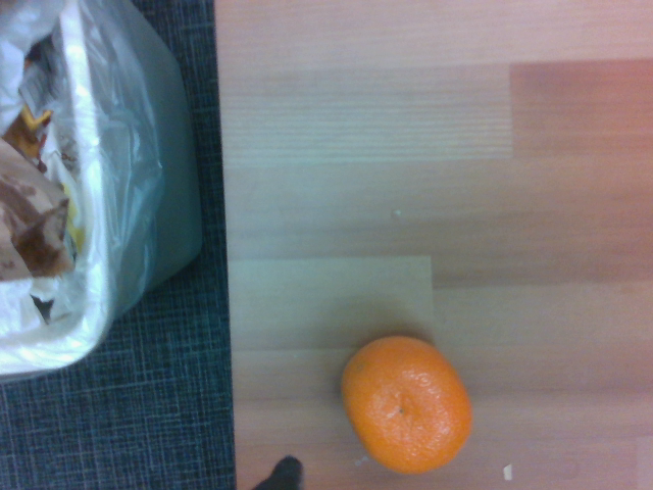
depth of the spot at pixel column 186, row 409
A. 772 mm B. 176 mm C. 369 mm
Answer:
A
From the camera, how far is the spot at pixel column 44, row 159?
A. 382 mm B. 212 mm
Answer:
A
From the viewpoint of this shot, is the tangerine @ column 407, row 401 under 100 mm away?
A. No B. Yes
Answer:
A
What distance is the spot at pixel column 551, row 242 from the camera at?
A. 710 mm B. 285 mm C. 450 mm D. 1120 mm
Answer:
B
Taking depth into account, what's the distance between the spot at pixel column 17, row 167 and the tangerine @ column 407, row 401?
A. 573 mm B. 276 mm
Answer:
B
